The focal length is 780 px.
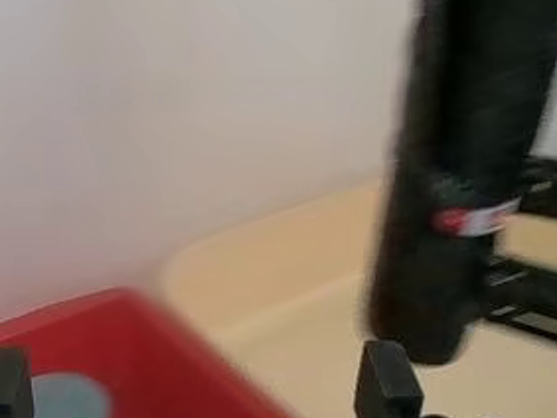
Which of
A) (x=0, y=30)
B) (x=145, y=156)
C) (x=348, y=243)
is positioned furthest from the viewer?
(x=348, y=243)

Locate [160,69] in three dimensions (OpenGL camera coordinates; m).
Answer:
(-0.077, 0.090, -0.510)

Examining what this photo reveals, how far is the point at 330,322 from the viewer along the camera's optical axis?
64.6 centimetres

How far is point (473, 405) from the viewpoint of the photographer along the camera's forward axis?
57.0 cm

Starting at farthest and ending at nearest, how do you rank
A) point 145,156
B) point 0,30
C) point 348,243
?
point 348,243 > point 145,156 > point 0,30

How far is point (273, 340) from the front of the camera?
0.609 metres

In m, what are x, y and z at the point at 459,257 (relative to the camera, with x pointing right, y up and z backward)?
(0.053, -0.015, -0.237)

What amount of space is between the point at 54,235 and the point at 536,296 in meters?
0.342

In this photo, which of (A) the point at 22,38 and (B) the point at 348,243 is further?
(B) the point at 348,243

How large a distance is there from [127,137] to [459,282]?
317 millimetres

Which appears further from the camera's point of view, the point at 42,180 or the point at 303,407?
the point at 303,407

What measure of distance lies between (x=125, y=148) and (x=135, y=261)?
8.9 cm

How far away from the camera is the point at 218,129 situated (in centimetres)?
56.8

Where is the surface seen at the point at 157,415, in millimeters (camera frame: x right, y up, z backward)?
(-81, -139, -509)

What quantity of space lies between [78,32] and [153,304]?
0.599 feet

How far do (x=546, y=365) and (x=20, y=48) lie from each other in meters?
0.454

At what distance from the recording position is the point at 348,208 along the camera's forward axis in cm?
69.0

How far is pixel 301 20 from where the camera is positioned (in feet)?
1.935

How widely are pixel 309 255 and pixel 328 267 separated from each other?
2.9cm

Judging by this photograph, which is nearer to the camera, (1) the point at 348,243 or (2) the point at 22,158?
(2) the point at 22,158

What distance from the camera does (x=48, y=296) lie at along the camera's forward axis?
50.9 cm

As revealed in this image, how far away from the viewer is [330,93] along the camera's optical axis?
0.646 metres

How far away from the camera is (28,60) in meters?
0.437
